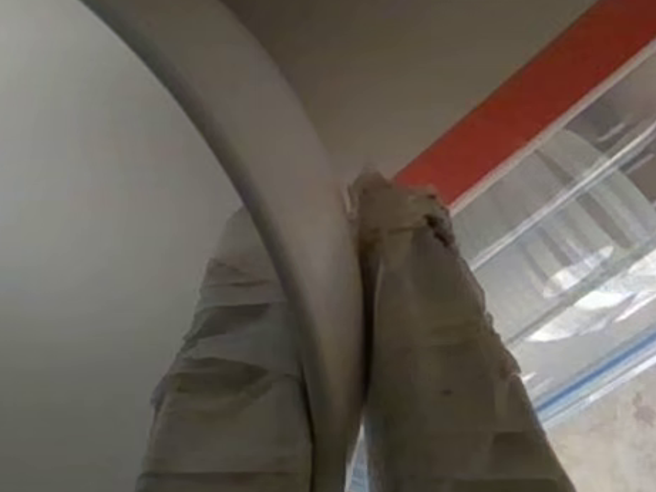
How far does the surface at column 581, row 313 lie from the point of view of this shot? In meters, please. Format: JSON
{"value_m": 0.333}
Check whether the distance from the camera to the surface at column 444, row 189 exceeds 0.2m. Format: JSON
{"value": false}
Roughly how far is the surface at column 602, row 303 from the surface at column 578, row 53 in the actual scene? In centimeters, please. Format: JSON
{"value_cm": 21.1}
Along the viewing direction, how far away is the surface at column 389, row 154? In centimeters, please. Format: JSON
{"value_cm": 14.6}
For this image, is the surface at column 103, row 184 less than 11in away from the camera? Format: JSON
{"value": true}
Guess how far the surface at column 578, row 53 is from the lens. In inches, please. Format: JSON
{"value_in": 5.2}
